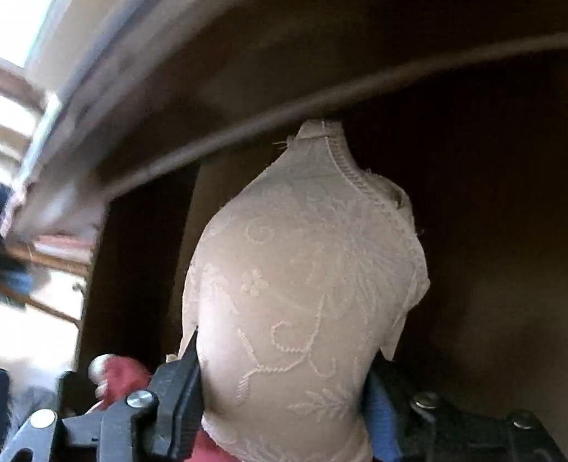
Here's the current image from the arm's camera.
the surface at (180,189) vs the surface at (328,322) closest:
surface at (328,322)
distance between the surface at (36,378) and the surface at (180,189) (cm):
164.5
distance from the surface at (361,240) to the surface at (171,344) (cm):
21.2
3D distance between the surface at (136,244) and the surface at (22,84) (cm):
135.3
